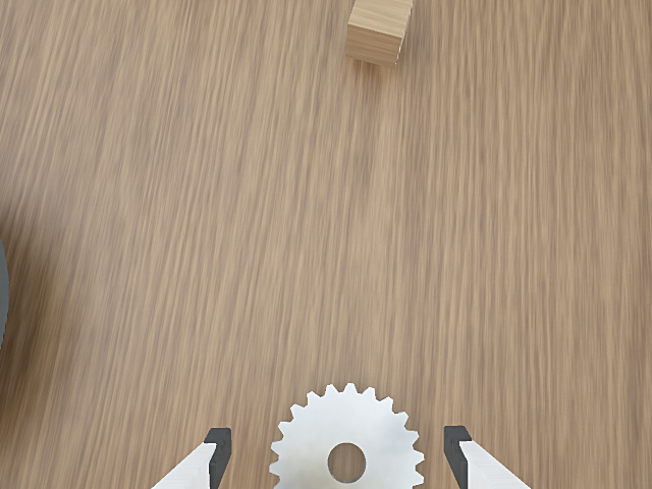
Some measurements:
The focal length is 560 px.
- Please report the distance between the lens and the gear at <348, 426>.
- 20.2 cm
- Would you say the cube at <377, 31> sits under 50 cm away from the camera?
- Yes
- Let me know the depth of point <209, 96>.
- 24.3 cm
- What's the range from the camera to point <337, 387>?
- 21.3 cm
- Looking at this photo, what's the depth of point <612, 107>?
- 24.4 cm
